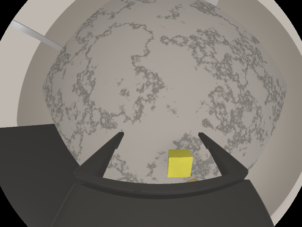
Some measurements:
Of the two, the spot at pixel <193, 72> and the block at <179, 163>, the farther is the spot at pixel <193, 72>.
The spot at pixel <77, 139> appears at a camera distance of 0.237 metres.
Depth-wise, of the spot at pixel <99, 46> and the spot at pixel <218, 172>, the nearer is the spot at pixel <218, 172>.
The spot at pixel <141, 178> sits 0.208 metres from the camera.
